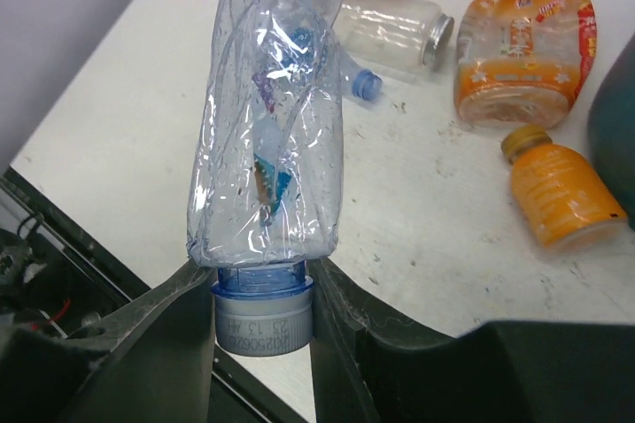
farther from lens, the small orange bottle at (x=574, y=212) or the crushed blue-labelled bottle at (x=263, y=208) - The small orange bottle.
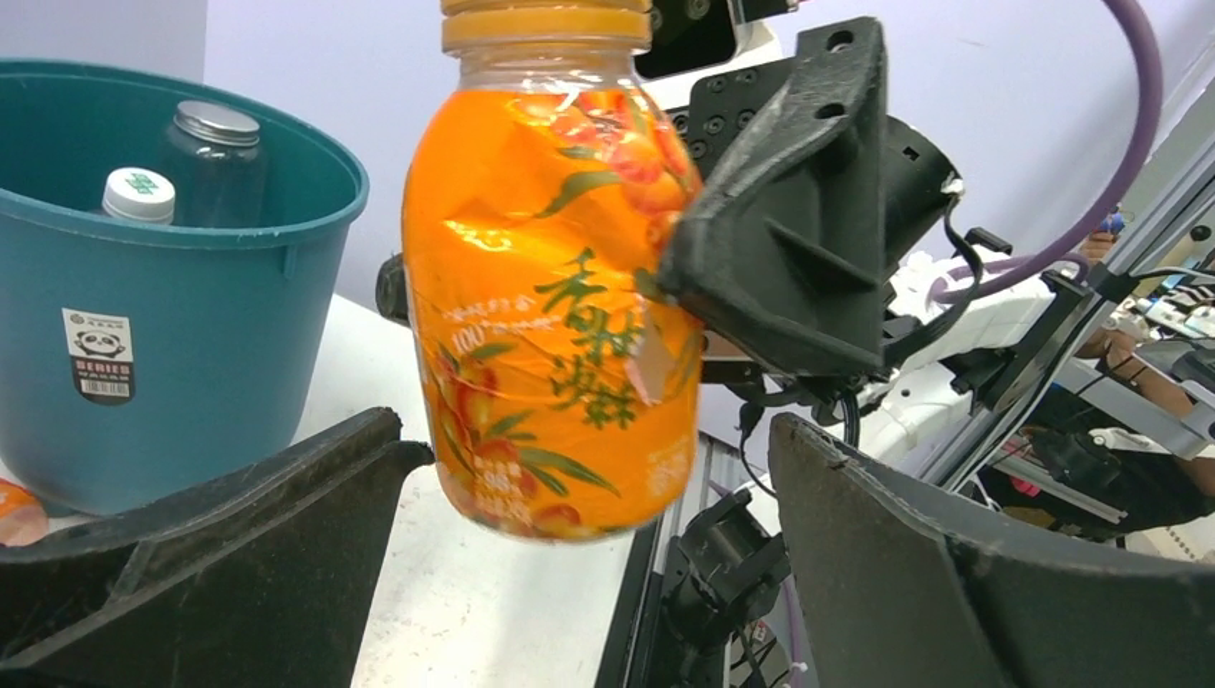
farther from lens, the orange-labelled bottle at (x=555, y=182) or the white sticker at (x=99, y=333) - The white sticker.
